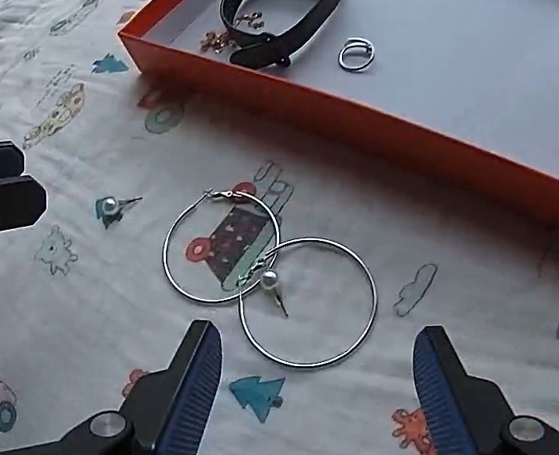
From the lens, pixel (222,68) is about 8.0 inches away.
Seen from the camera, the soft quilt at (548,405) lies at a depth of 5.2 inches.
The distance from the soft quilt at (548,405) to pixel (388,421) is 2.1 inches.
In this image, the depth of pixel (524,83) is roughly 7.8 inches.
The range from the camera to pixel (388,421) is 5.7 inches.
